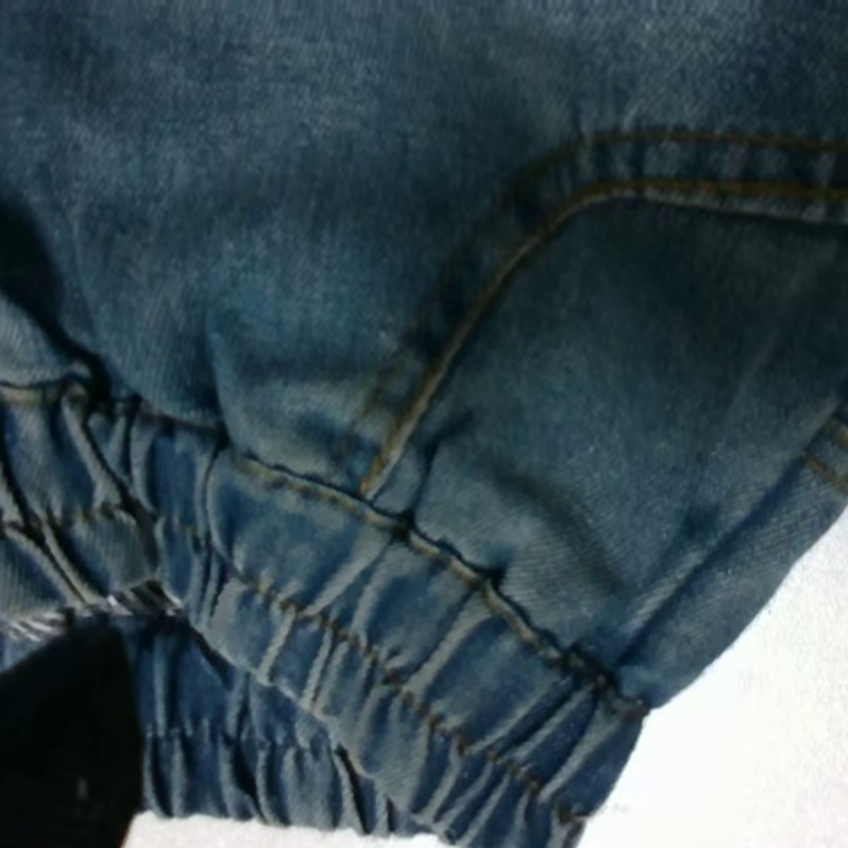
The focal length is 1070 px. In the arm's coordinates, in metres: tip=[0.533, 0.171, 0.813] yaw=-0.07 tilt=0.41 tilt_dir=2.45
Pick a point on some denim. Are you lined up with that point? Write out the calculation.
Denim: at (423, 361)
Where the gripper would land: (657, 546)
Gap right in the image: about -0.042 m
Gap up in the image: about 0.030 m
Image right, in the arm's axes = (cos(yaw), sin(yaw)) = (cos(-0.07), sin(-0.07)) = (0.998, -0.070)
Image up, in the arm's axes = (-sin(yaw), cos(yaw)) = (0.070, 0.998)
Move = gap right * image right + gap up * image up = -0.042 * (0.998, -0.070) + 0.030 * (0.070, 0.998) = (-0.040, 0.033) m
New position = tip + move = (0.533, 0.171) + (-0.040, 0.033) = (0.493, 0.204) m
Length of the move = sqrt((-0.040)^2 + 0.033^2) = 0.052 m
Lined up (within 0.02 m)? 0.052 >= 0.02, so no
